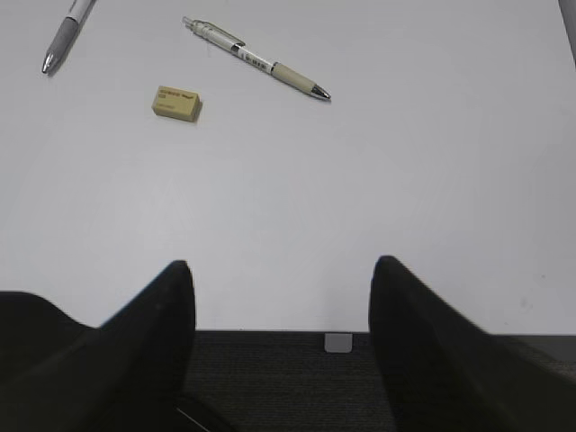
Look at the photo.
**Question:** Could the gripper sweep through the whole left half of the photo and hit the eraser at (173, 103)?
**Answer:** Yes

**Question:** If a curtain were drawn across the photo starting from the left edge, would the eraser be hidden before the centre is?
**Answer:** Yes

